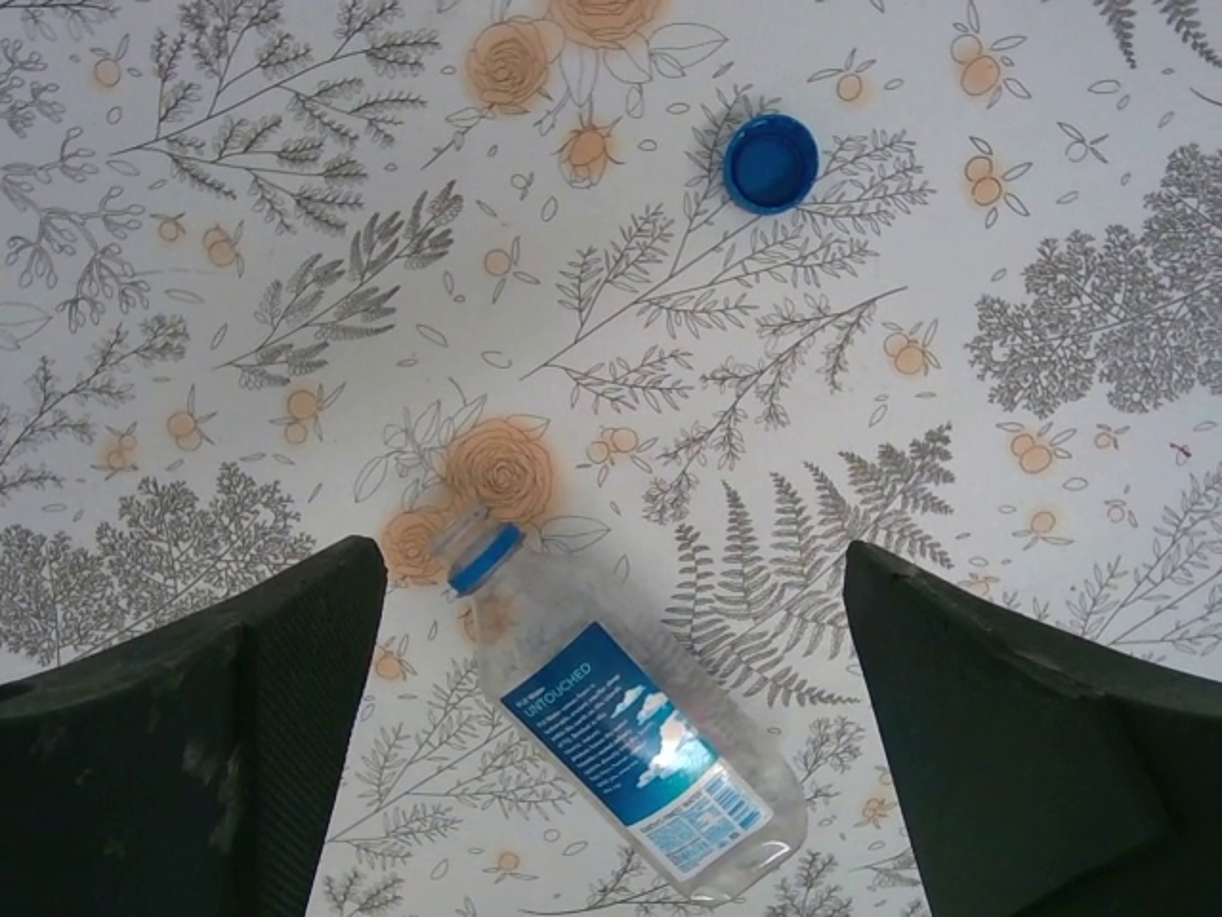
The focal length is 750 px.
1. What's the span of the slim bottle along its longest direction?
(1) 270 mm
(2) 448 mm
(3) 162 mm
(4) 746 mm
3
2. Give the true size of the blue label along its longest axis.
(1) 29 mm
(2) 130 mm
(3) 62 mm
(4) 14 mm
3
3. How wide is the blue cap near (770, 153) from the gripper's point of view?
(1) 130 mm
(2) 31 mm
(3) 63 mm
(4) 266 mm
2
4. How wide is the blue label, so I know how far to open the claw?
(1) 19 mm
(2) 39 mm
2
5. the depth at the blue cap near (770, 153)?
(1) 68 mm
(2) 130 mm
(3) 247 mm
3
